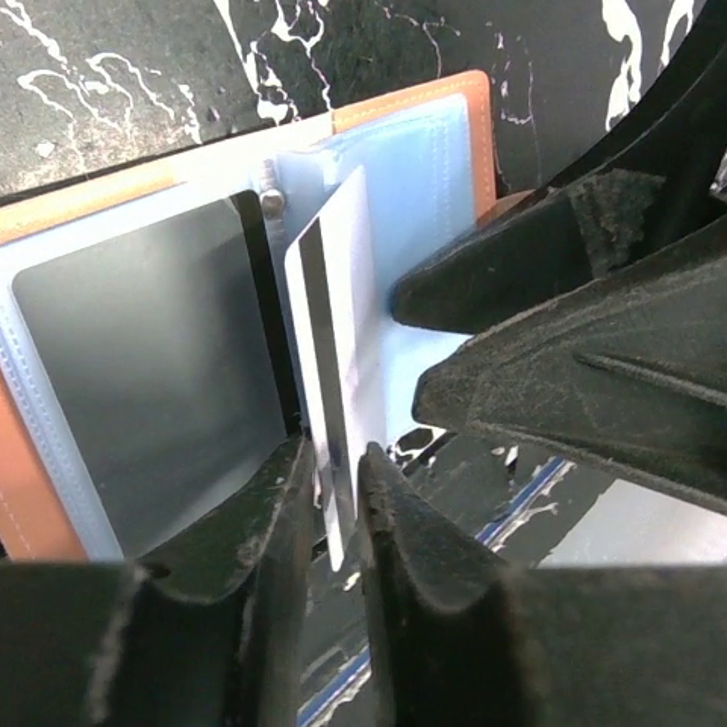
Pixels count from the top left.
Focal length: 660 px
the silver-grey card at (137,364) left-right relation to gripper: Left.
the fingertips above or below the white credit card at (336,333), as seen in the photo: Below.
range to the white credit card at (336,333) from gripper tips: 26 mm.
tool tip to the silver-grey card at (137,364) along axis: 5 mm.
